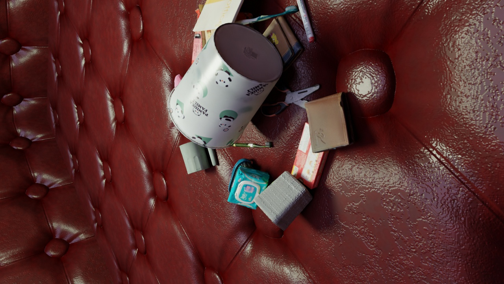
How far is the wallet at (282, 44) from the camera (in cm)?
89.6
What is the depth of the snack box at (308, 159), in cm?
88.5
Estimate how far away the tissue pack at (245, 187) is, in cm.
104.7
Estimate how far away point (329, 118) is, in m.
0.791
